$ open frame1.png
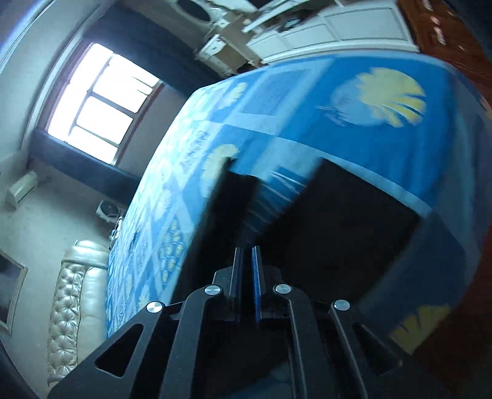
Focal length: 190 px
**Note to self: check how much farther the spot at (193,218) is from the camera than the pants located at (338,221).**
23.6 cm

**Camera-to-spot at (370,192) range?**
14.9 cm

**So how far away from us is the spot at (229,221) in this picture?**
26.9 cm

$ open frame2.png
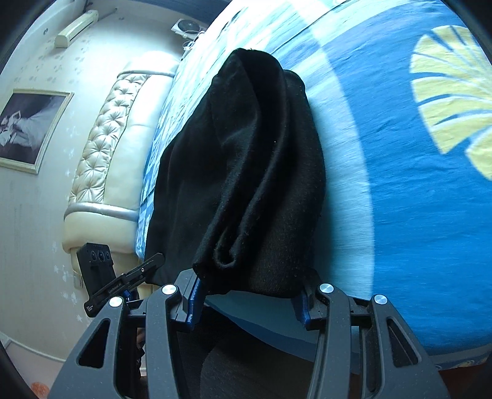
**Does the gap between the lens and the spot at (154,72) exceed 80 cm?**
Yes

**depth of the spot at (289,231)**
8.5 cm

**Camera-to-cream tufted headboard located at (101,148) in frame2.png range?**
96.9 cm

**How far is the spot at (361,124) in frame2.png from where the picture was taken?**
8.7 cm

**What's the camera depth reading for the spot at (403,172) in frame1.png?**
12.9 cm

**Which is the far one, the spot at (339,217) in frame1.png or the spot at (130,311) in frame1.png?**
The spot at (130,311) in frame1.png

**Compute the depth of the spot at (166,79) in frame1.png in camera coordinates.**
214.1 cm

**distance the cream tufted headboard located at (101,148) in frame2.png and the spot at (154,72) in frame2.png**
82.2 cm

